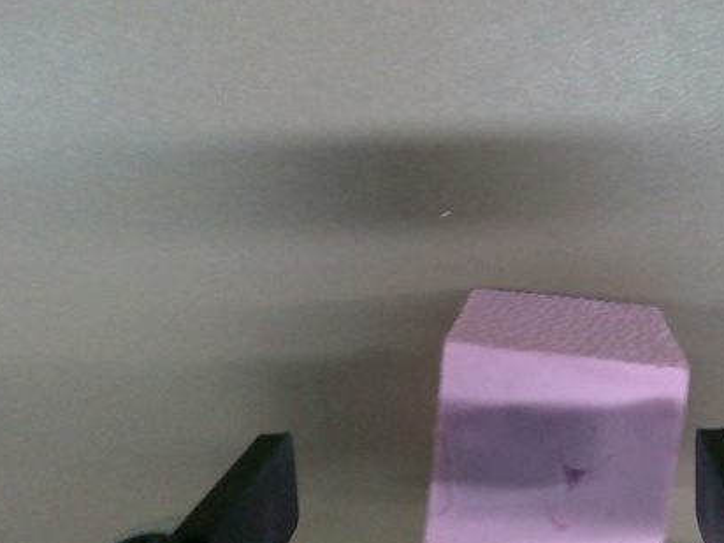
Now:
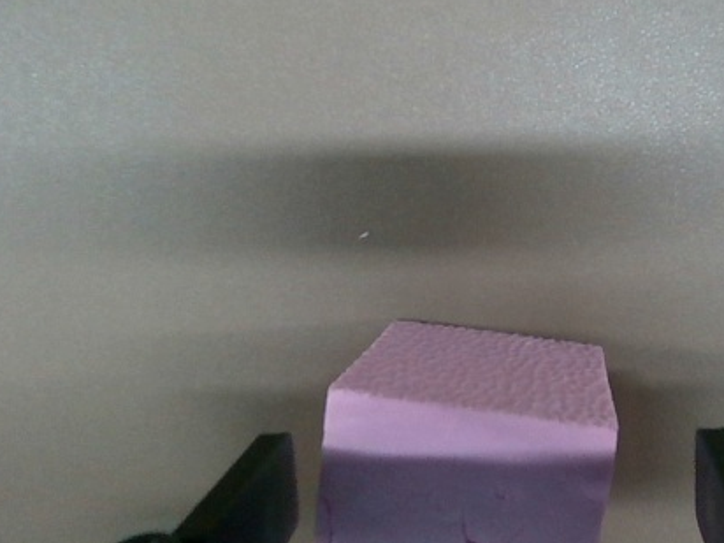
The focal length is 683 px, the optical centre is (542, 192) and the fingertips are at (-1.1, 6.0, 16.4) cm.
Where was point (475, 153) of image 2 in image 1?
[542, 139]
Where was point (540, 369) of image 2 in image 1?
[611, 325]
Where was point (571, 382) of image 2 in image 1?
[641, 334]
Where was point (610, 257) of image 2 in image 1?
[662, 228]
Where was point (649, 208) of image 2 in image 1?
[696, 184]
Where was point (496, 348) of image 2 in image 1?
[569, 309]
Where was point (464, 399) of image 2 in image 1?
[557, 348]
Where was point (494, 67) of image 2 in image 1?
[559, 62]
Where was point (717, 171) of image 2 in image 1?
out of view
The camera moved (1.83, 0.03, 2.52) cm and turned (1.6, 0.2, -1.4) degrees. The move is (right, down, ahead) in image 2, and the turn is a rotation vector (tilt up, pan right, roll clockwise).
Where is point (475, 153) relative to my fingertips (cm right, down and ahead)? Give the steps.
In image 1: (542, 139)
Lens distortion: small
Corrected for the turn = (542, 139) rotated by (-1.6, -0.2, 1.4) degrees = (541, 158)
Shift in x = 541 - 475 = 66 px
Pixels from centre = 541 - 542 = -1 px
Depth = (focal length * move right - pixels from centre * move ahead) / shift = (683 * 1.83 - (-1) * 2.52) / 66 = (1249.89 - (-2.52)) / 66 = 1252.41 / 66 = 19.0 cm
Right of the camera = (x - centre x) * depth / focal length = (475 - 542) * 19.0 / 683 = -1.9 cm
Down from the camera = (y - centre y) * depth / focal length = (153 - 192) * 19.0 / 683 = -1.1 cm
Offset = (right, down, depth) - fingertips = (-1.9, -1.1, 19.0) - (-1.1, 6.0, 16.4) = (-0.8, -7.1, 2.6) cm
Is that point where the fingertips would close? no
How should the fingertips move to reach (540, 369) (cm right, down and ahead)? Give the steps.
In image 1: (611, 325)
Lens distortion: small
Corrected for the turn = (611, 325) rotated by (-1.6, -0.2, 1.4) degrees = (605, 346)
Shift in x = 605 - 540 = 65 px
Pixels from centre = 605 - 542 = 63 px
Depth = (focal length * move right - pixels from centre * move ahead) / shift = (683 * 1.83 - 63 * 2.52) / 65 = (1249.89 - 158.76) / 65 = 1091.13 / 65 = 16.8 cm
Right of the camera = (x - centre x) * depth / focal length = (540 - 542) * 16.8 / 683 = 0.0 cm
Down from the camera = (y - centre y) * depth / focal length = (369 - 192) * 16.8 / 683 = 4.4 cm
Offset = (right, down, depth) - fingertips = (0.0, 4.4, 16.8) - (-1.1, 6.0, 16.4) = (1.1, -1.6, 0.4) cm
Is that point where the fingertips would close? maybe
